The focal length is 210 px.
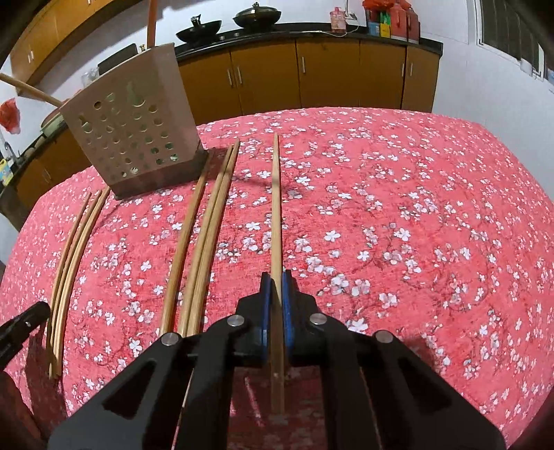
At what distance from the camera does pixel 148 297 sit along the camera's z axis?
0.13 m

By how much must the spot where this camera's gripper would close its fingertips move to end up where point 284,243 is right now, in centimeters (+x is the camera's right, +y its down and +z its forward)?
(0.5, -2.3, 1.8)

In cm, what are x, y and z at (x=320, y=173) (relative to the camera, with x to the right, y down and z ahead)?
(4.1, -4.8, 19.4)

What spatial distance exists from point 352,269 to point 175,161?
18.8 cm

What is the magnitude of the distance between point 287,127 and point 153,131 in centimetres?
16.9

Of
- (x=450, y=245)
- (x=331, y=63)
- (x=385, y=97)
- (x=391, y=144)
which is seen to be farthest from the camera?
(x=385, y=97)

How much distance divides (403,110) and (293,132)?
23.5 cm

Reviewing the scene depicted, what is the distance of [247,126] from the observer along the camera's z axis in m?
0.28

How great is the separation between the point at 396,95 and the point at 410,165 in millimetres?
1490

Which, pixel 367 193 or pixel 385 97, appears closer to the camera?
pixel 367 193

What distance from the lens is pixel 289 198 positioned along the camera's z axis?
17.6cm

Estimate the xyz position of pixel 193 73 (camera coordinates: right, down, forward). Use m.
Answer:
(-0.474, -0.865, 0.931)

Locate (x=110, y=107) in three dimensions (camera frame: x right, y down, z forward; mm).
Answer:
(-149, -105, 126)

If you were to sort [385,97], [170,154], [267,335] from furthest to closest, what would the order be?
[385,97], [170,154], [267,335]

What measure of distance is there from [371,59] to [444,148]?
1.26 metres

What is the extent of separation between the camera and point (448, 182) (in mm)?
171

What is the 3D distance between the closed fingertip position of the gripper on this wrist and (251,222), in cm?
5.5

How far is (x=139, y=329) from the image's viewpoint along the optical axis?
0.371 feet

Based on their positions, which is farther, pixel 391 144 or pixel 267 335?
pixel 391 144

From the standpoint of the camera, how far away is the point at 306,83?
1090 mm

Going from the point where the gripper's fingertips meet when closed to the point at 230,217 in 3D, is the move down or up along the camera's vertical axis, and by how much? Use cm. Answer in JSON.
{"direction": "up", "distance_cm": 4.2}

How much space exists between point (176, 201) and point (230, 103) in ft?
3.92

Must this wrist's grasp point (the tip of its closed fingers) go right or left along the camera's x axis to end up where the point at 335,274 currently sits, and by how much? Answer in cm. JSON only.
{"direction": "right", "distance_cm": 3.6}

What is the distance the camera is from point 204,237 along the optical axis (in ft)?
0.52

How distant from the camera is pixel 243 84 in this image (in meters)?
1.05

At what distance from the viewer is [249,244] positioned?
15.0 centimetres
